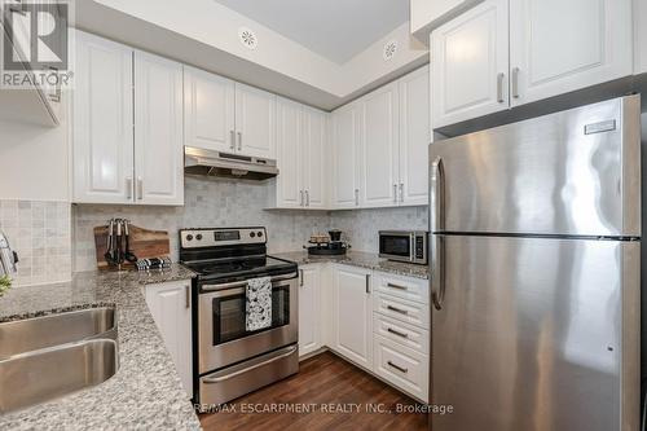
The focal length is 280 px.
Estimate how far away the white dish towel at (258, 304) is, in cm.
196.7
